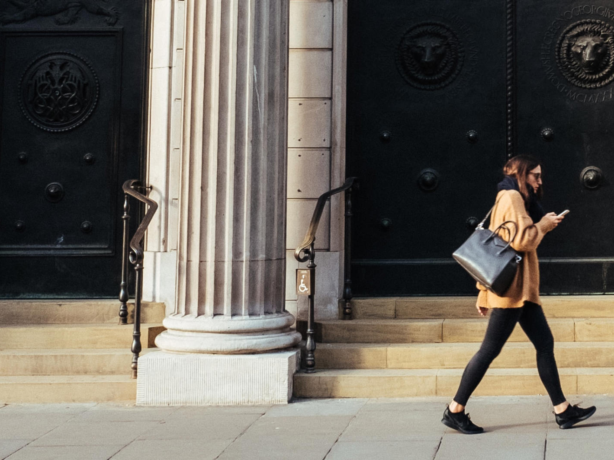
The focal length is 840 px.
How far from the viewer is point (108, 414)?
581 cm

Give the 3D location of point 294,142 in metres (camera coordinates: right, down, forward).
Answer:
(-0.11, -0.78, 7.46)

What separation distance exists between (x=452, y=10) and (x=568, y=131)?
156 cm

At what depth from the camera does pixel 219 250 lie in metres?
6.25

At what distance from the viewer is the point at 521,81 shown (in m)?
7.77

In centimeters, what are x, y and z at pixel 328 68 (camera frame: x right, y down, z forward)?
(19, -145, 752)

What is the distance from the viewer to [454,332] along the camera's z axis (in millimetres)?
6889

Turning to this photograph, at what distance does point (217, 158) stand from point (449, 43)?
2802 millimetres

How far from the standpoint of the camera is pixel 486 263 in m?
4.78

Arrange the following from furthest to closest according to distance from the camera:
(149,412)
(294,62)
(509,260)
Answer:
(294,62), (149,412), (509,260)

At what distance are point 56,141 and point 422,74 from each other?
352cm

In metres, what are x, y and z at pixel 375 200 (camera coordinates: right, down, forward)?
(0.64, -0.28, 7.76)

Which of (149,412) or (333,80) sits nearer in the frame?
(149,412)

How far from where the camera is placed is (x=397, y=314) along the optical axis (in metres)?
7.37

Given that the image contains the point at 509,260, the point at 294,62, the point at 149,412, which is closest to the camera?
the point at 509,260

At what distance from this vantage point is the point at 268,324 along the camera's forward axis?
624cm

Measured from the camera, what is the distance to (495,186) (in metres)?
7.79

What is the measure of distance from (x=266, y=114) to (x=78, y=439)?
273 centimetres

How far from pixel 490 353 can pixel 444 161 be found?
3119 millimetres

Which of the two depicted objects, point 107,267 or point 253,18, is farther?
point 107,267

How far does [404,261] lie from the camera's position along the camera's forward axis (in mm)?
7734

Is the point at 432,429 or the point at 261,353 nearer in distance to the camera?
the point at 432,429

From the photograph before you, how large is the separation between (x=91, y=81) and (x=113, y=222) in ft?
4.45
